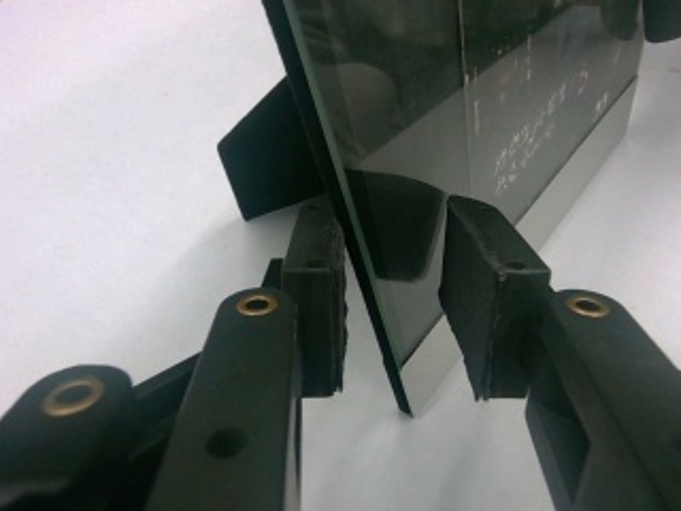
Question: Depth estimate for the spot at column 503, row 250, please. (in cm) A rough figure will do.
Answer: 8 cm

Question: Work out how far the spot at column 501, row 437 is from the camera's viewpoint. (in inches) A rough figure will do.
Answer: 5 in

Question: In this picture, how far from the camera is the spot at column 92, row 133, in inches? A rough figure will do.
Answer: 9 in

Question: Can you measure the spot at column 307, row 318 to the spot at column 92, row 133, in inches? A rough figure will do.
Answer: 8 in

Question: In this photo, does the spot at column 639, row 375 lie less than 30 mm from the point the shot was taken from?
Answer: No

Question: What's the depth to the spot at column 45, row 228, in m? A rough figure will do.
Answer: 0.19 m

